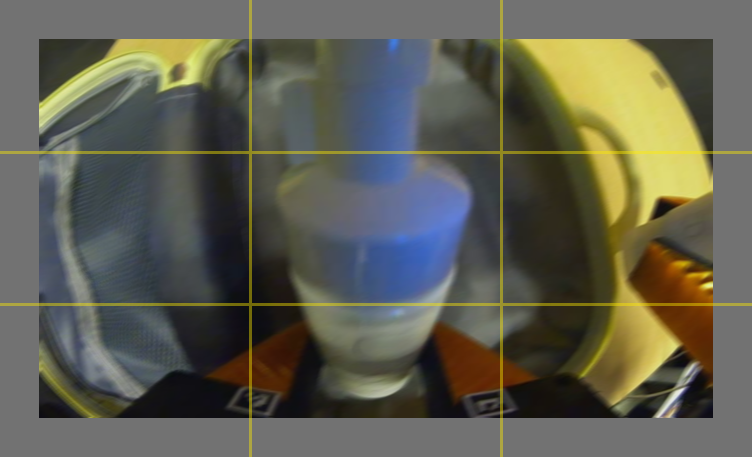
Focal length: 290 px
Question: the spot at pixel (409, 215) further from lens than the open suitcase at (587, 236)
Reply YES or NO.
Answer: NO

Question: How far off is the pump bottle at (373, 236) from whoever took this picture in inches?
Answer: Somewhere near 2.3 inches.

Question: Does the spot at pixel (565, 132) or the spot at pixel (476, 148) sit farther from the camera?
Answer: The spot at pixel (476, 148) is further.

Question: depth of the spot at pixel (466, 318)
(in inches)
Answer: I'd estimate 7.3 inches.

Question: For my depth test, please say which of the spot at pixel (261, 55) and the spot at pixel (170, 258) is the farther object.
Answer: the spot at pixel (261, 55)

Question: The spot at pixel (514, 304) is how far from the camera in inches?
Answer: Around 7.2 inches.

